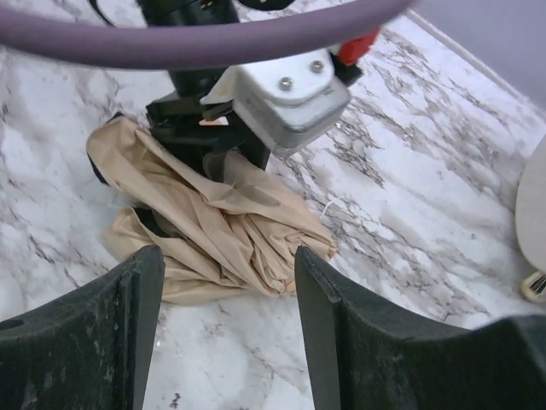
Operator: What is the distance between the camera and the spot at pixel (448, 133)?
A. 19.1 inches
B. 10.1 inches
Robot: A.
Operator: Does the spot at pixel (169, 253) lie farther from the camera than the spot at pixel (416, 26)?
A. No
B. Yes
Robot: A.
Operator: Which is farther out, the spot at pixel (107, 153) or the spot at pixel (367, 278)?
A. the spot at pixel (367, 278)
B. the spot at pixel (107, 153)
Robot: A.
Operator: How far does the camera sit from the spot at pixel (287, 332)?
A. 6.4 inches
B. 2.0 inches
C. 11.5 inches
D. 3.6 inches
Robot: C.
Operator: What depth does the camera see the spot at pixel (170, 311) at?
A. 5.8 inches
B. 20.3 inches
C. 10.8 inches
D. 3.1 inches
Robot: C.
